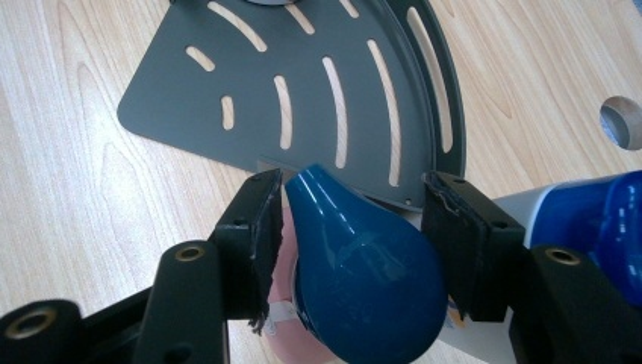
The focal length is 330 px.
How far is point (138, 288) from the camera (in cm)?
19.8
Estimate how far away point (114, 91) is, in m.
0.220
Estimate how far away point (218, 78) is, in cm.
23.3
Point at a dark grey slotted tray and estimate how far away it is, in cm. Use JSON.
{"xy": [170, 109], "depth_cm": 22.3}
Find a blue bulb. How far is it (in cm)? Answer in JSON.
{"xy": [371, 298], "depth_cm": 7.4}
